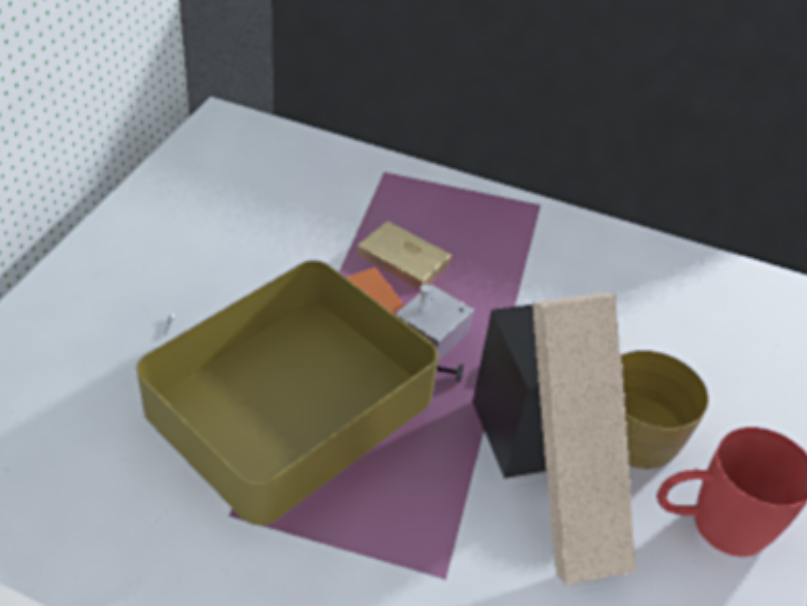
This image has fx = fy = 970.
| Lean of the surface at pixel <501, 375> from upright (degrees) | 0 |
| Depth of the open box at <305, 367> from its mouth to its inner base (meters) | 0.066 |
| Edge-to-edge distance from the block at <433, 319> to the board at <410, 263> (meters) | 0.028 |
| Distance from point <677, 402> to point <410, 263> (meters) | 0.336 |
